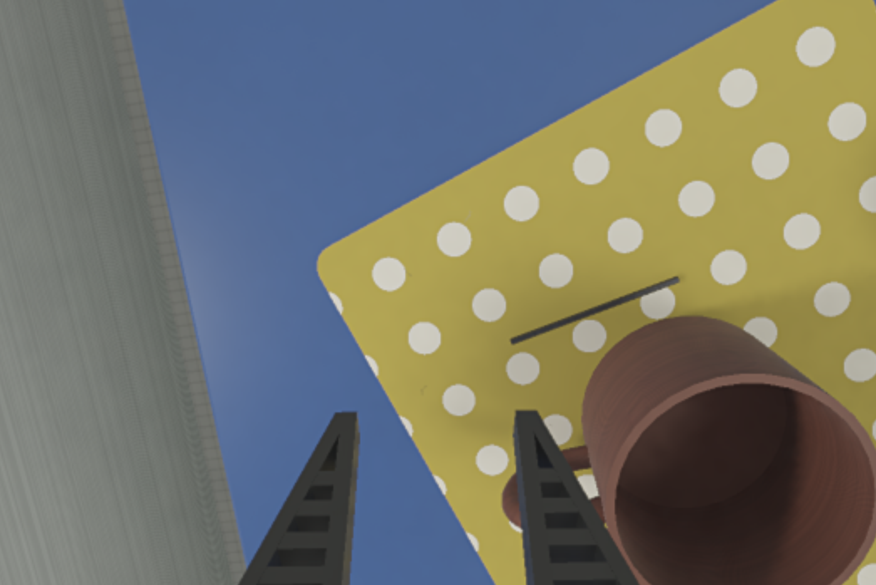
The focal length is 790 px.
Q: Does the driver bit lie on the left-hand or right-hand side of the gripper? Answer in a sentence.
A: The answer is right.
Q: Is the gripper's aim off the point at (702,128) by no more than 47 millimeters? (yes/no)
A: No
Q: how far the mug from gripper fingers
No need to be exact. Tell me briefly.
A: Roughly 238 millimeters.
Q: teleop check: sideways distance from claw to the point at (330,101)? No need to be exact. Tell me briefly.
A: Roughly 42 millimeters to the left for the point at (330,101).
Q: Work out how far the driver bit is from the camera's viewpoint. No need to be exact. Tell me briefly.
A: 329 millimeters from the camera.
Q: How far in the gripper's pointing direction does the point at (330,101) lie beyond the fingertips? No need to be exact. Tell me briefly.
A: Still 208 millimeters.
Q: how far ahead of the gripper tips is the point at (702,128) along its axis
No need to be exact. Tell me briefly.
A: Close to 189 millimeters.
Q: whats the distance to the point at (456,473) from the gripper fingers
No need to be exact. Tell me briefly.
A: approx 219 millimeters
